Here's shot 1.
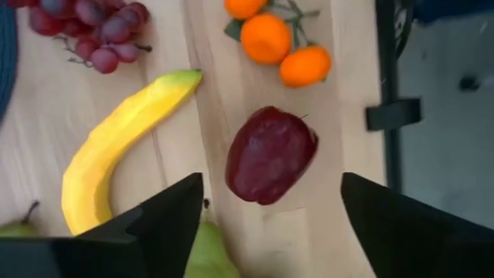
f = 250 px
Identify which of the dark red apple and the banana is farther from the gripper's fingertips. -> banana
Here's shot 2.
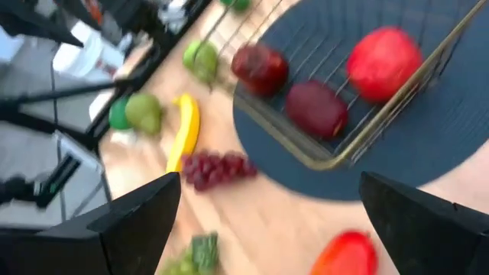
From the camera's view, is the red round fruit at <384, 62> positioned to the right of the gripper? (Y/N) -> Y.
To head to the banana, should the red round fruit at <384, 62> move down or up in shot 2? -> down
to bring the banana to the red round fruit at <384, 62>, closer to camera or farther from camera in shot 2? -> closer
